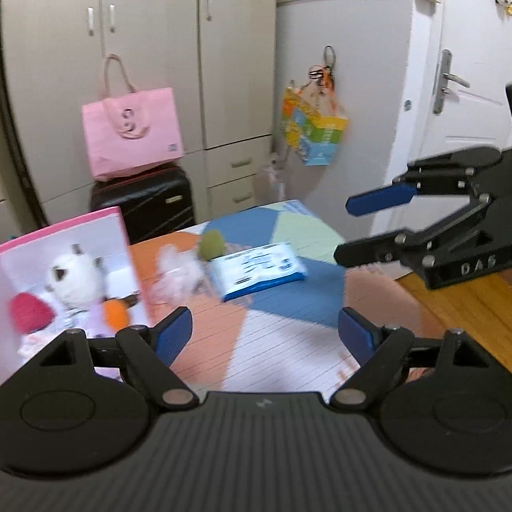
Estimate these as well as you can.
### Suppose the camera faces due south. Is the wipes pack at (251, 271) on the west or east side of the white plush at (76, 279)?
west

### Was the camera aimed too far left to have the pink box at (19, 264) centred?
no

### In a right-to-left scan of the image, is the pink box at (19, 264) met before or after the midpoint?
after

### If the image were flipped so that left becomes right, which side of the white plush at (76, 279) would the wipes pack at (251, 271) be on, left or right?
left

